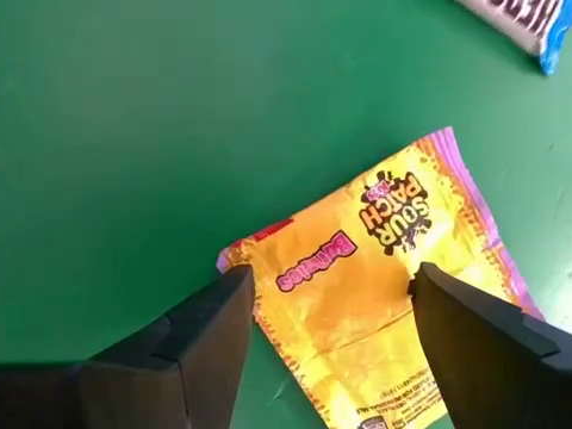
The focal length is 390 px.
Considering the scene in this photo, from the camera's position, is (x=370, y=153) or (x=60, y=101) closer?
(x=60, y=101)

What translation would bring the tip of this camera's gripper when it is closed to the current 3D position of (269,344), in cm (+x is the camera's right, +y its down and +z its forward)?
(-1.9, 1.9, 0.2)

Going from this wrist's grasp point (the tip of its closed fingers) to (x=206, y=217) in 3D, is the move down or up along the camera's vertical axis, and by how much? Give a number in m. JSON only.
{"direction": "up", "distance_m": 0.018}

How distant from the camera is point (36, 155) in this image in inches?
3.69

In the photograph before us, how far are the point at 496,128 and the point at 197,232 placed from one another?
10.3 centimetres

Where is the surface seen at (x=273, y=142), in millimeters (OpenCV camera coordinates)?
(-3, -20, 108)

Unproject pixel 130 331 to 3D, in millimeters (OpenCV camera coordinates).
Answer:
(-40, 30, 101)

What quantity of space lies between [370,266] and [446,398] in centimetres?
3.7

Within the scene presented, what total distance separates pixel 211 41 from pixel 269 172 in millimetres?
38

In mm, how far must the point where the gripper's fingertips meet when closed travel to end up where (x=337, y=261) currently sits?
6

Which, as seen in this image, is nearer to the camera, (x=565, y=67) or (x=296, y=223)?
(x=296, y=223)

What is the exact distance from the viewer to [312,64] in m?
0.11

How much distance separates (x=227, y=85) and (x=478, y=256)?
3.47 inches

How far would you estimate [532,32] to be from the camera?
120 millimetres

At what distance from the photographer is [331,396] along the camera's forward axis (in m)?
0.11

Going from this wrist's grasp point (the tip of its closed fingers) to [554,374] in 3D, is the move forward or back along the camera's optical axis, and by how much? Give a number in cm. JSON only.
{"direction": "back", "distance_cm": 5.6}

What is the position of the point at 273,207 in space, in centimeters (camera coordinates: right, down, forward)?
(-0.3, -0.2, 10.9)

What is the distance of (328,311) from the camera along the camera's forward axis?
0.11m

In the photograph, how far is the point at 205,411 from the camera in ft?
0.23

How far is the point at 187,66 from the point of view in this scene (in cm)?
10.1

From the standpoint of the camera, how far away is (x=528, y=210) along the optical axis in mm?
132

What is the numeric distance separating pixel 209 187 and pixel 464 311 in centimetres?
6.8

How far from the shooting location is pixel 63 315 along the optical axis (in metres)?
0.10

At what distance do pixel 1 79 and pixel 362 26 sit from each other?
3.72 inches

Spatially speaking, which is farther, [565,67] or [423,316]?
[565,67]
